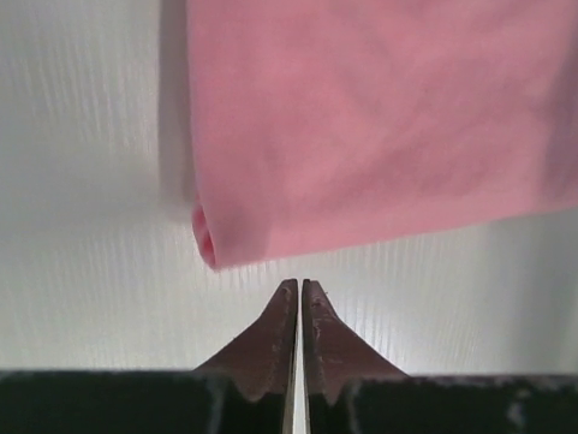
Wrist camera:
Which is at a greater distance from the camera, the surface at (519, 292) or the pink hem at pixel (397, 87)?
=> The surface at (519, 292)
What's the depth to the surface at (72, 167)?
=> 5.5 inches
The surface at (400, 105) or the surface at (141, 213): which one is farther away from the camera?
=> The surface at (400, 105)
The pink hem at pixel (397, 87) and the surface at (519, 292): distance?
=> 6.8 inches
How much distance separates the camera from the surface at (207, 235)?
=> 6.5 inches
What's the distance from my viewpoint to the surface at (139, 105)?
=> 5.6 inches
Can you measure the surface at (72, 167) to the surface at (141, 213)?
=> 1.0 inches
